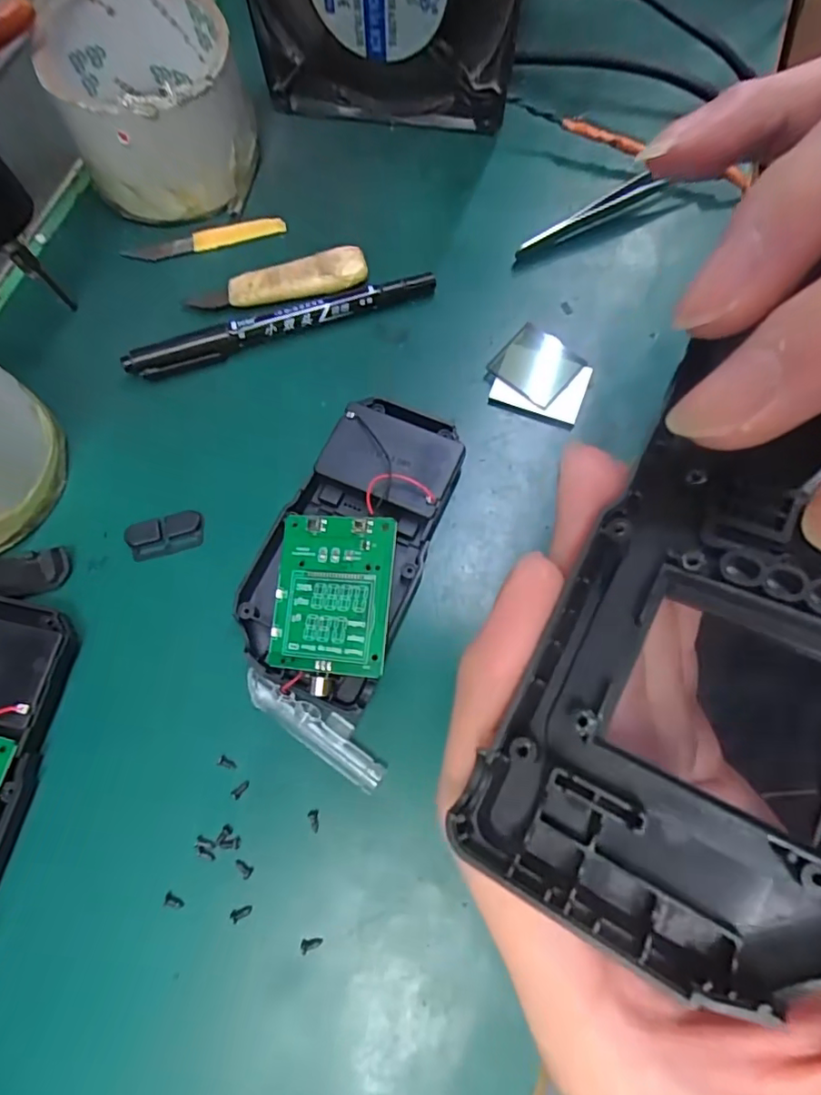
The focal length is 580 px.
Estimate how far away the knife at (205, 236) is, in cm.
27.2
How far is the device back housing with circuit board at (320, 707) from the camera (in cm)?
21.3
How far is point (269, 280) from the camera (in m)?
0.25
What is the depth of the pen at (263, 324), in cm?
25.3
